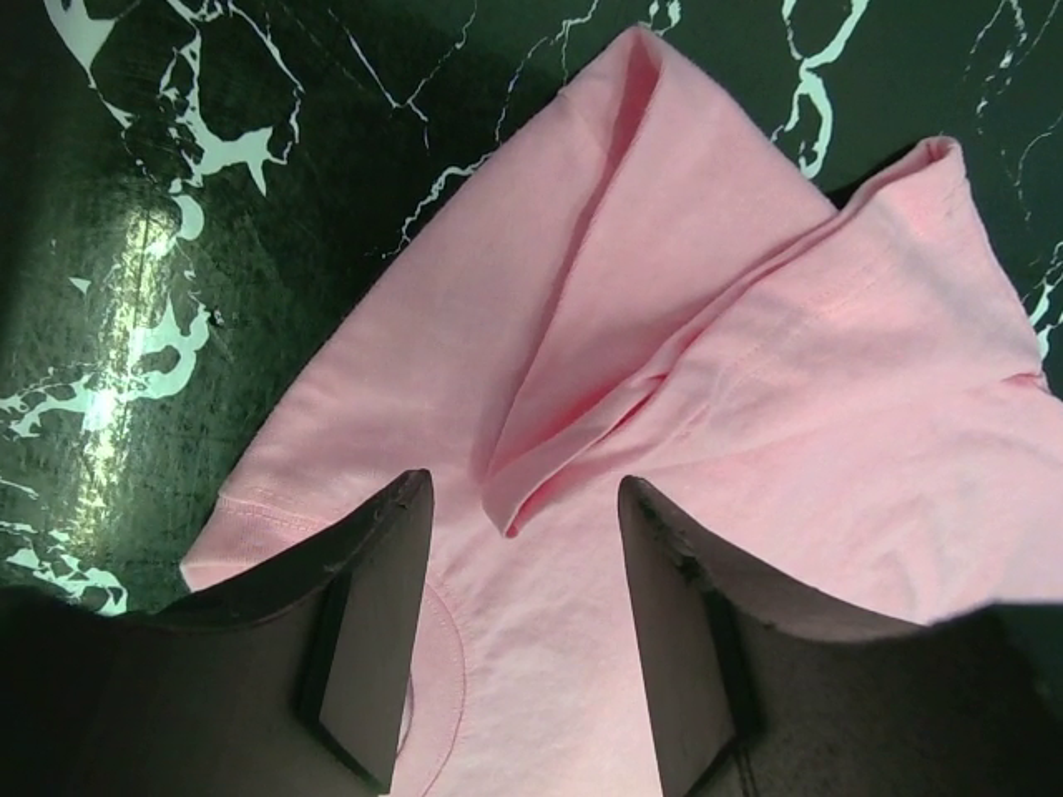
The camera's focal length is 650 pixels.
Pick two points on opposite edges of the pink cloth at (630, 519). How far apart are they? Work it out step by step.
Real size ≈ 25.2 cm
Edge pixels: (407, 735), (967, 193)
Apparent size = √((967 − 407)² + (735 − 193)²) = 779 px
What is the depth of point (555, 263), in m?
0.174
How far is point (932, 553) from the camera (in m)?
0.262
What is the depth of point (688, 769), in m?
0.083
